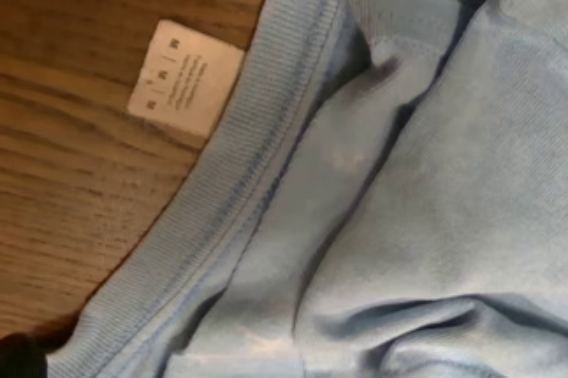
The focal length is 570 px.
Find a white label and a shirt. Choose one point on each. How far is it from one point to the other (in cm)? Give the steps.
White label: at (185, 71), depth ≈ 14.6 cm
Shirt: at (546, 111), depth ≈ 13.8 cm
Offset in the image plane ≈ 9.0 cm
Depth offset = 14.6 − 13.8 = 0.8 cm
Straight-line distance = √(offset in the image plane² + depth offset²) = √(9.0² + 0.8²) = 9.0 cm
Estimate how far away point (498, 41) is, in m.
0.132
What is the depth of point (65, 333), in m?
0.184
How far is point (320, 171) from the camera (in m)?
0.155
